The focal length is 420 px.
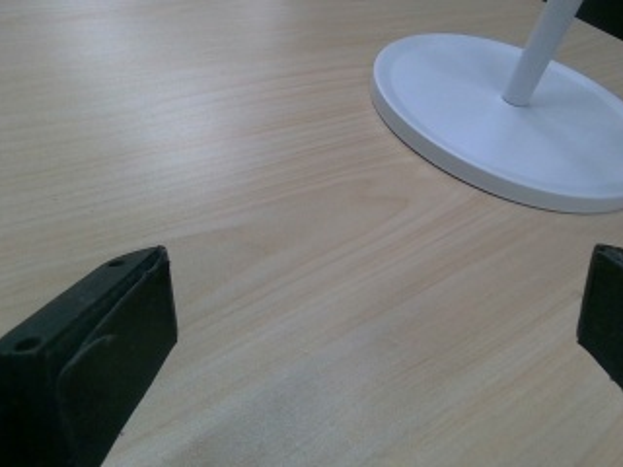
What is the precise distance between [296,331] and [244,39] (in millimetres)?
249

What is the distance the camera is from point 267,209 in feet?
0.676

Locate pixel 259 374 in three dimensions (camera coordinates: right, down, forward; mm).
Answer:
(-18, 50, 150)

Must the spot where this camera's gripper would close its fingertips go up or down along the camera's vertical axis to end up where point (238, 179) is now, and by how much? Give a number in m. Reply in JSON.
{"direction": "up", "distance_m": 0.035}

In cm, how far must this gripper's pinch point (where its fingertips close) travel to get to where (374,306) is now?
6.8

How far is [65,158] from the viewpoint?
21.2cm

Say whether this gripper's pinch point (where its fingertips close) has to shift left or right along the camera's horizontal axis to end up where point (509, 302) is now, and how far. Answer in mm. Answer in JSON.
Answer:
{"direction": "right", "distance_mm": 73}

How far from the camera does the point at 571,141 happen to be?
0.885ft

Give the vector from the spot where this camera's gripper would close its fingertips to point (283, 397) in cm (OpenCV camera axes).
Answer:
(-2.6, 4.9, 3.3)

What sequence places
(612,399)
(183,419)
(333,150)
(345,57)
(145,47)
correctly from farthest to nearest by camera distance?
(345,57), (145,47), (333,150), (612,399), (183,419)

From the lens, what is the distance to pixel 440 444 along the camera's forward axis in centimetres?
14.1

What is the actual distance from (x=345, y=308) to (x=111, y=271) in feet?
0.359

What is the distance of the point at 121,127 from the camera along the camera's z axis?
234 mm

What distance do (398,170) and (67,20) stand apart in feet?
0.844

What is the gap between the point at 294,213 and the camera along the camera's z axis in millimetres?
207

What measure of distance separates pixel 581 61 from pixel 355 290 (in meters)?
0.379

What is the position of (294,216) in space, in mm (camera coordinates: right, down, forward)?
(-8, -8, 205)

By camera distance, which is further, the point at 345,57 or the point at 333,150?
the point at 345,57

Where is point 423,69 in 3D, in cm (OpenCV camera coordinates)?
(8.3, -12.1, 30.6)

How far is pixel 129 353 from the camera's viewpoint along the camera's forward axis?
0.075m

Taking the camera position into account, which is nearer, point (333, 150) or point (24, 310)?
point (24, 310)

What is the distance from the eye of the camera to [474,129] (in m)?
0.259

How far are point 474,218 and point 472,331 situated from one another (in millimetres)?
71

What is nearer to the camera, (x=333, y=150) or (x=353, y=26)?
(x=333, y=150)

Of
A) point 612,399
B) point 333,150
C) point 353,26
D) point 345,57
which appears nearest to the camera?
point 612,399

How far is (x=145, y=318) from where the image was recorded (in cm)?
8.0

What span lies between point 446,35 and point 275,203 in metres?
0.253
